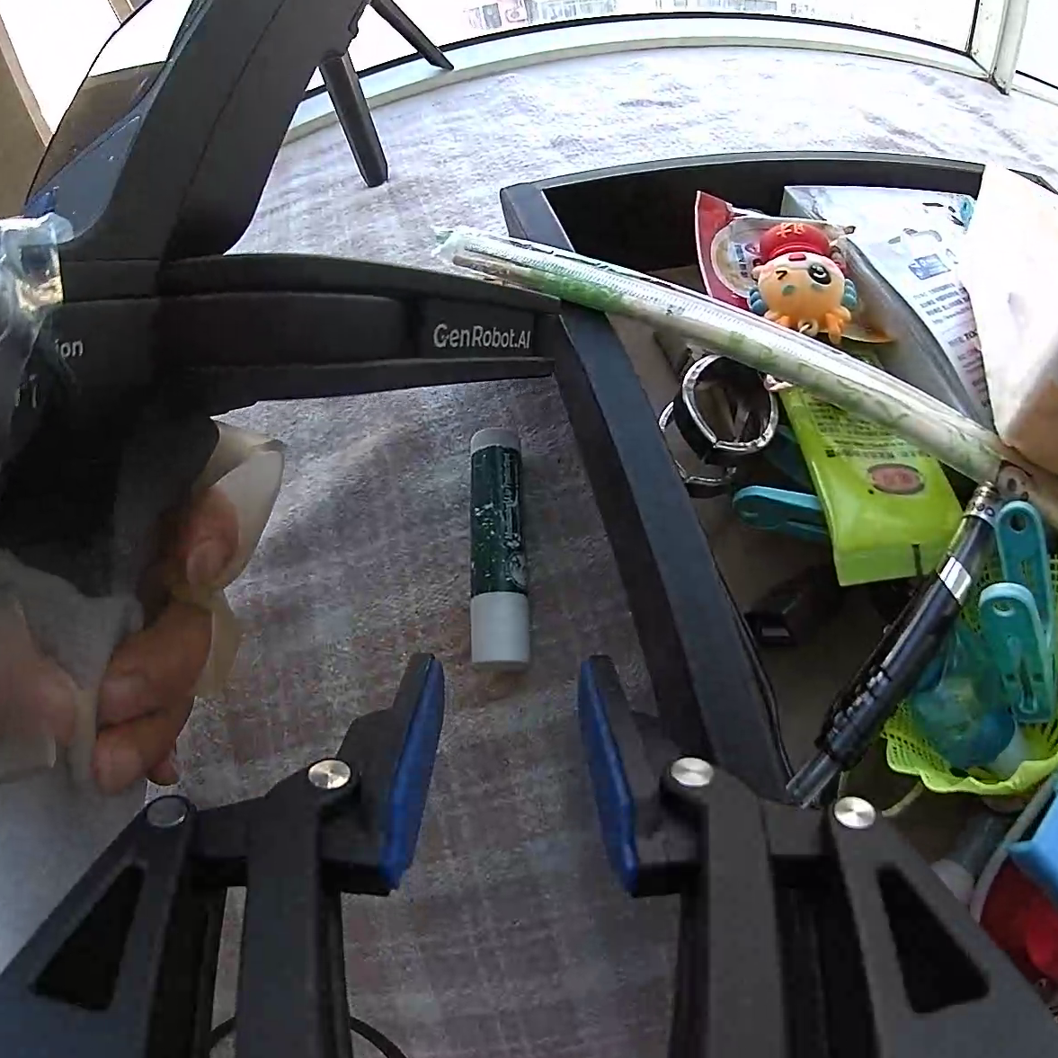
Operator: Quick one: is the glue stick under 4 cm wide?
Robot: Yes
